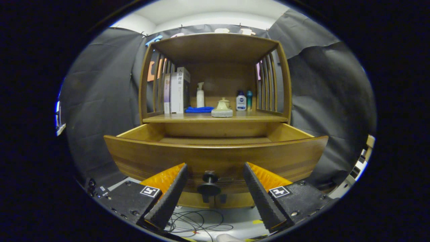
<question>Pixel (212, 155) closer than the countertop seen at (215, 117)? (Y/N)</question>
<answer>Y</answer>
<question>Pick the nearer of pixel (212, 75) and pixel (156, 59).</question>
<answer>pixel (212, 75)</answer>
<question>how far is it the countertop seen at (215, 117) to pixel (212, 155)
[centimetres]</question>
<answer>22.0</answer>
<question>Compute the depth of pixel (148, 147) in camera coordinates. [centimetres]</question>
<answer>14.1</answer>
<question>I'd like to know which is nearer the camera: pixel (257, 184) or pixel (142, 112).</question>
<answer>pixel (257, 184)</answer>
